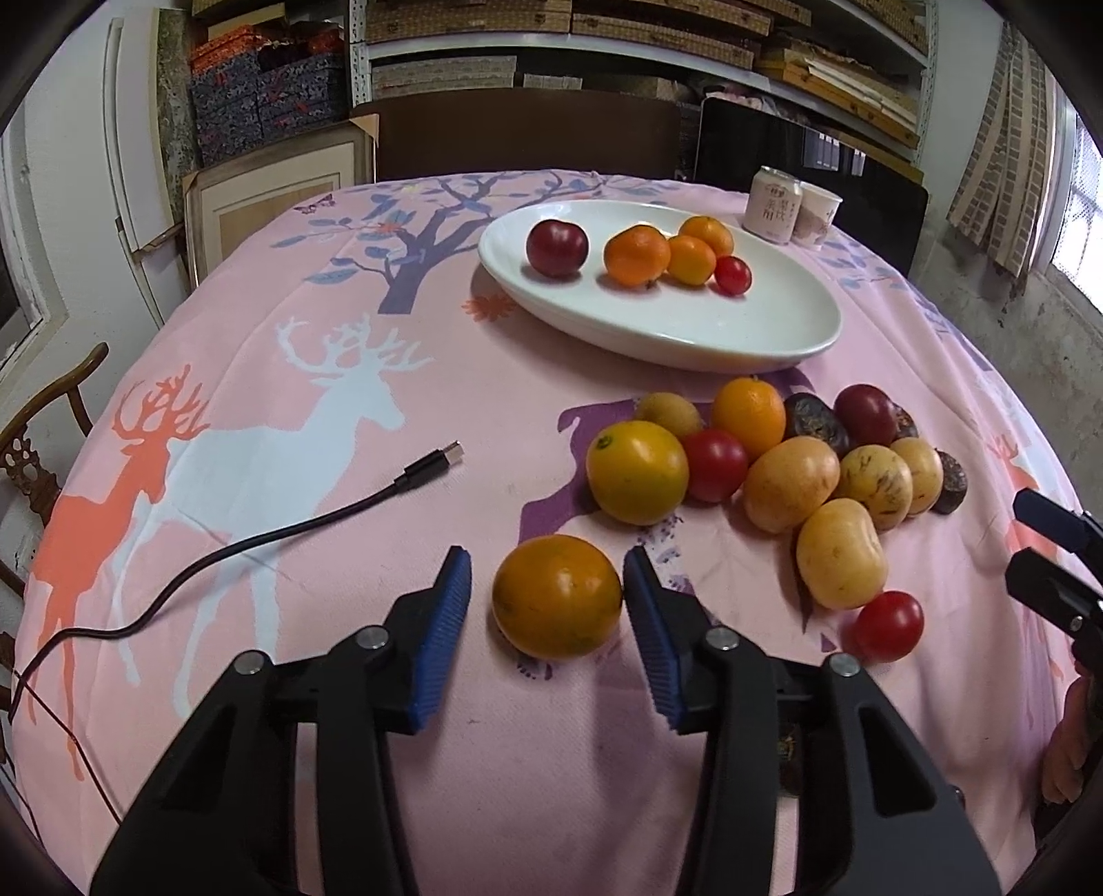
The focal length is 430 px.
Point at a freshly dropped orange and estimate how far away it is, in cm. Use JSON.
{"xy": [557, 589], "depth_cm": 10.7}
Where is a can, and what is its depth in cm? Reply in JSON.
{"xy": [775, 191], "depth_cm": 37.1}
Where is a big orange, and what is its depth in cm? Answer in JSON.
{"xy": [749, 409], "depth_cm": 16.1}
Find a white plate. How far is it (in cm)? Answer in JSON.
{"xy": [786, 318], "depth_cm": 25.8}
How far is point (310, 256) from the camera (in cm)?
31.1
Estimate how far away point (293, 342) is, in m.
0.219
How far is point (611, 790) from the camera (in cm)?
9.5
